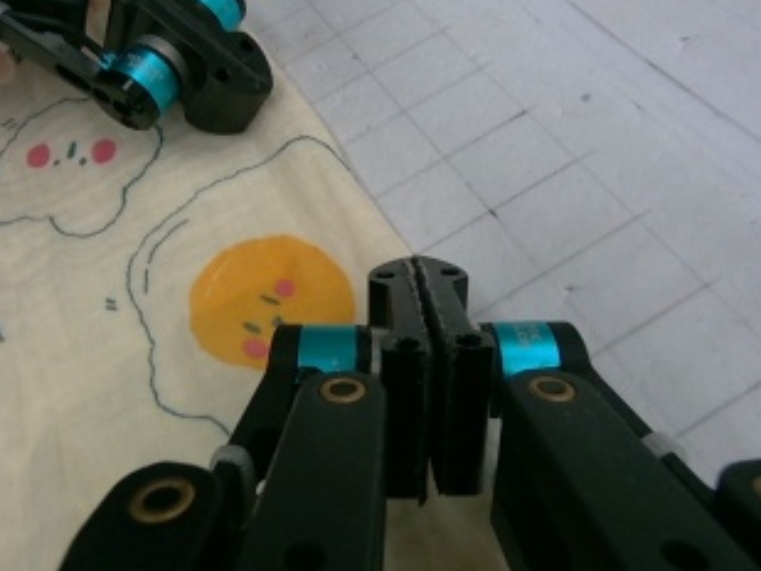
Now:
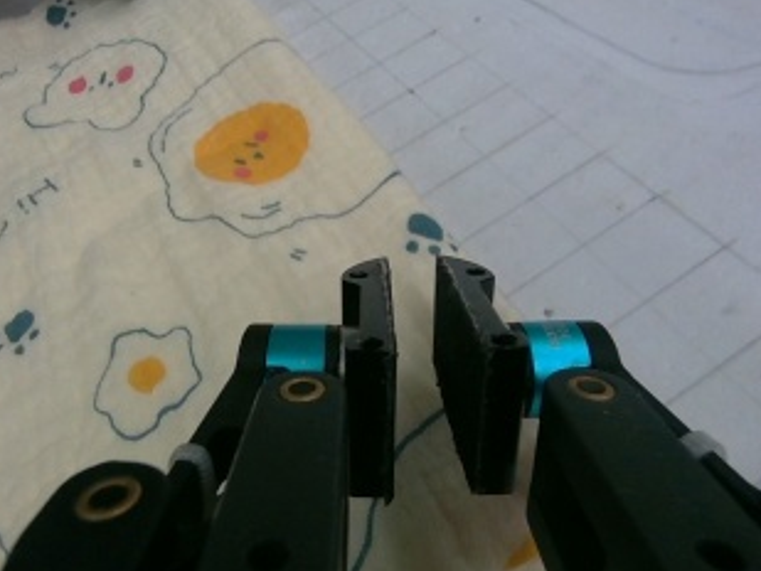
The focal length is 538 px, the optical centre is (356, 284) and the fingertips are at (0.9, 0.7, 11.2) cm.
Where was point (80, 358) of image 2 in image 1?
out of view
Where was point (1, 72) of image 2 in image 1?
out of view
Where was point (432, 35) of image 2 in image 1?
[520, 118]
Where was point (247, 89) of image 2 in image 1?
[268, 206]
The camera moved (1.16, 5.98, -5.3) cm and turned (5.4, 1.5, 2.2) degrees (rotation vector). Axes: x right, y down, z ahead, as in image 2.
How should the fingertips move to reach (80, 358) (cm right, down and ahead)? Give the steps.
Match in image 1: out of view, so can't triangulate
Depth by eye ≈ 14.6 cm
Right of the camera = (x − centre x) × depth ÷ focal length = (80 − 356) × 14.6 ÷ 538 = -7.5 cm
Down from the camera = (y − centre y) × depth ÷ focal length = (358 − 284) × 14.6 ÷ 538 = 2.0 cm
Offset = (right, down, depth) − fingertips = (-7.5, 2.0, 14.6) − (0.9, 0.7, 11.2) = (-8.4, 1.3, 3.4) cm
Would closing now pinch that exact spot? no
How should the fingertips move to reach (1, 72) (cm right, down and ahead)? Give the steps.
Match in image 1: out of view, so can't triangulate
Depth by eye ≈ 22.0 cm
Right of the camera ≈ -14.7 cm
Down from the camera ≈ -8.8 cm
Offset = (right, down, depth) − fingertips = (-14.7, -8.8, 22.0) − (0.9, 0.7, 11.2) = (-15.6, -9.5, 10.8) cm
Would closing now pinch that exact spot? no
